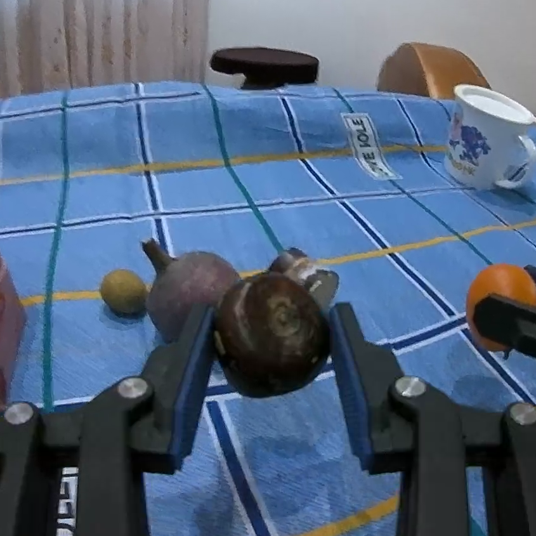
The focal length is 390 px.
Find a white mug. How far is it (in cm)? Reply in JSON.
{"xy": [489, 150], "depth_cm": 36.5}
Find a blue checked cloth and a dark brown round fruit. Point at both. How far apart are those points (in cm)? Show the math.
Blue checked cloth: at (270, 514), depth ≈ 11.9 cm
Dark brown round fruit: at (270, 325), depth ≈ 10.9 cm
Difference in the image plane ≈ 8.5 cm
Depth difference = 11.9 - 10.9 = 1.0 cm
Total distance = sqrt(difference in the image plane^2 + depth difference^2) = sqrt(8.5^2 + 1.0^2) = 8.6 cm
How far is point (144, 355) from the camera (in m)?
0.181
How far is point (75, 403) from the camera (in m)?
0.150
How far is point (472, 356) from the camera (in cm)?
19.2
